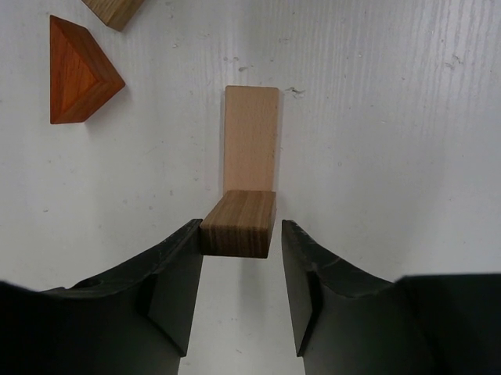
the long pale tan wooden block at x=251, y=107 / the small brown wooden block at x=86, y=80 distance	9.2 cm
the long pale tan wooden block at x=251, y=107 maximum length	5.9 cm
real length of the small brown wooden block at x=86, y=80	5.2 cm
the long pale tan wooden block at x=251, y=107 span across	3.0 cm
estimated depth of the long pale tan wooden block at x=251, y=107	17.3 cm
